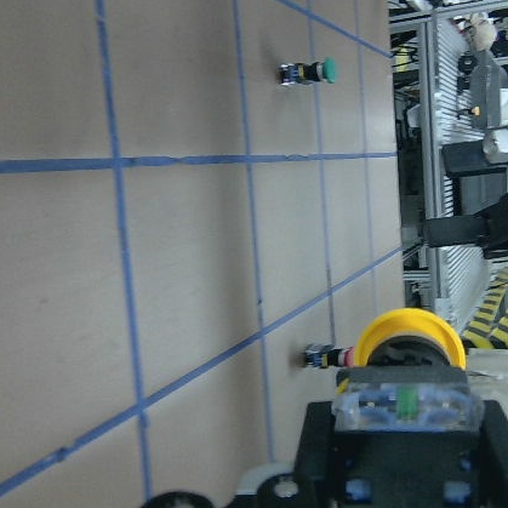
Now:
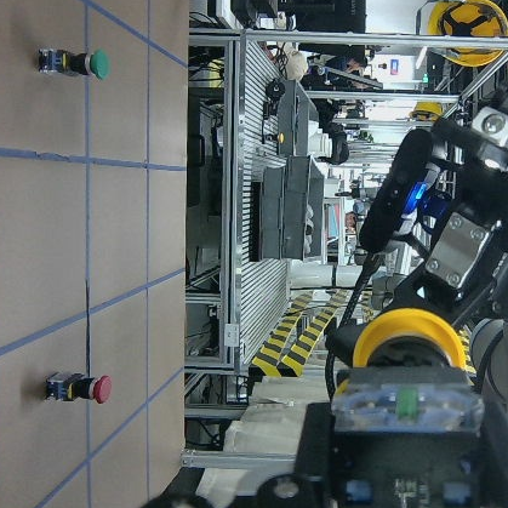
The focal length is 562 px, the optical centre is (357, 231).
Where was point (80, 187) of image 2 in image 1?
[317, 181]
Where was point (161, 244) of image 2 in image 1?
[380, 226]
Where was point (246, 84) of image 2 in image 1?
[440, 63]
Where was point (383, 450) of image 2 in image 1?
moved
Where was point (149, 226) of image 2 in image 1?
[370, 210]
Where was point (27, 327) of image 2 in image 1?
[289, 306]
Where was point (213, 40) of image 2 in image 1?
[406, 25]
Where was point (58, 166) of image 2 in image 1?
[300, 165]
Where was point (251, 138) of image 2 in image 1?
[448, 116]
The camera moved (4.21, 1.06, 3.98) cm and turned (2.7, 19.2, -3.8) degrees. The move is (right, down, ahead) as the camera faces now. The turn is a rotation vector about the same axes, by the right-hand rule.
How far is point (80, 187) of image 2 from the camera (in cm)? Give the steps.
Match in image 1: (317, 181)
Lens distortion: small
Corrected for the turn = (317, 181) rotated by (-2.7, -19.2, 3.8) degrees = (119, 195)
Parallax in x = 119 - 80 = 39 px
Pixels from centre = 119 - 357 = -238 px
Depth = (focal length * move right - pixels from centre * move ahead) / parallax = (562 * 4.21 - (-238) * 3.98) / 39 = (2366.02 - (-947.24)) / 39 = 3313.26 / 39 = 85.0 cm
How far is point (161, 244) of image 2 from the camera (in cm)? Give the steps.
Match in image 1: (380, 226)
Lens distortion: small
Corrected for the turn = (380, 226) rotated by (-2.7, -19.2, 3.8) degrees = (186, 248)
Parallax in x = 186 - 161 = 25 px
Pixels from centre = 186 - 357 = -171 px
Depth = (focal length * move right - pixels from centre * move ahead) / parallax = (562 * 4.21 - (-171) * 3.98) / 25 = (2366.02 - (-680.58)) / 25 = 3046.6 / 25 = 121.9 cm
